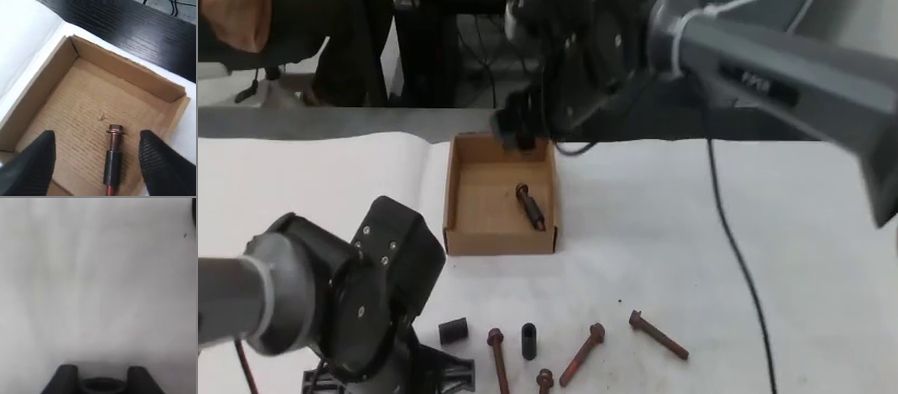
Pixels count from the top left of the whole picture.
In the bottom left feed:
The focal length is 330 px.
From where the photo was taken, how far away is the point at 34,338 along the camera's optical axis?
10.9 centimetres

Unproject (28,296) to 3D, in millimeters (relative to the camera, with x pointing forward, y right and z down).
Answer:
(109, -23, 0)

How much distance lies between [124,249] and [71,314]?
0.089 feet

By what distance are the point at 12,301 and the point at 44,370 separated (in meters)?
0.025

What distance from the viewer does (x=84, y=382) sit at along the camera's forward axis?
10.8 centimetres

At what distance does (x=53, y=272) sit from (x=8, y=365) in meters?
0.035

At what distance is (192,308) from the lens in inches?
4.32

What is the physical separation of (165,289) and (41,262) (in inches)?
1.61

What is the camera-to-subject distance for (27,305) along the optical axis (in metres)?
0.109

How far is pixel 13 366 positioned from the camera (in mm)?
111

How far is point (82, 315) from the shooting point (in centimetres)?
10.8

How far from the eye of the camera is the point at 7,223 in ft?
0.349

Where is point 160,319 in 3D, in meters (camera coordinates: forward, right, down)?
(0.108, 0.020, 0.007)

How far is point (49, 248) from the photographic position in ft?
0.353
